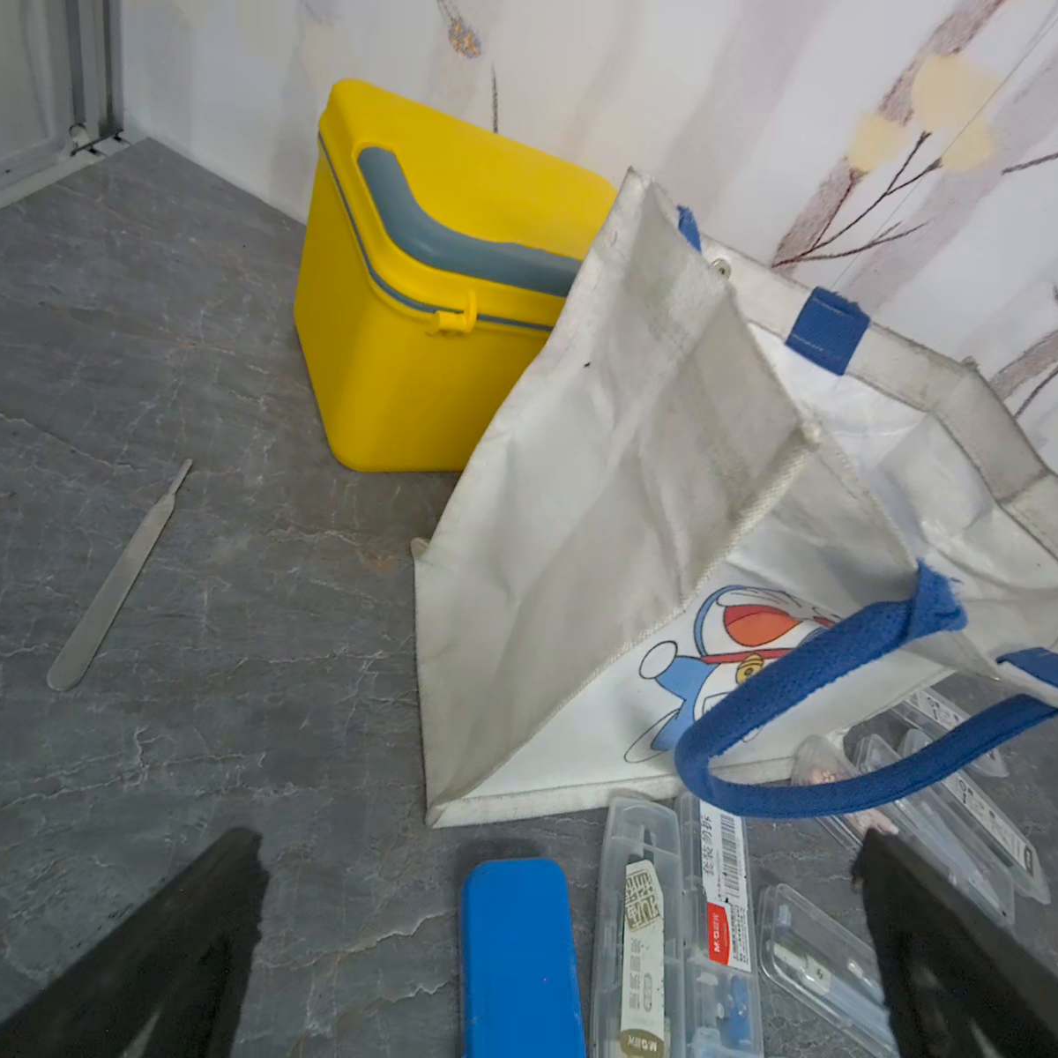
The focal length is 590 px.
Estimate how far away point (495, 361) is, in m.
0.319
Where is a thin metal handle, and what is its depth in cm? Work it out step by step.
Pixel: (120, 576)
Edge pixels: (56, 689), (191, 460)
Size in pixels = sqrt((191 - 56)**2 + (689 - 460)**2) = 266 px
True size ~ 11.9 cm
Distance = focal length * true size / size in pixels = 590 * 11.9 / 266 = 26.4 cm
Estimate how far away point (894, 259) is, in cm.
50.0
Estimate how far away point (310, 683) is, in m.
0.281
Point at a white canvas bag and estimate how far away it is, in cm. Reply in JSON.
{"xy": [614, 513], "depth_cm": 21.0}
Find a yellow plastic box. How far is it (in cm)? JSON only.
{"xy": [433, 303], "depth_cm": 27.9}
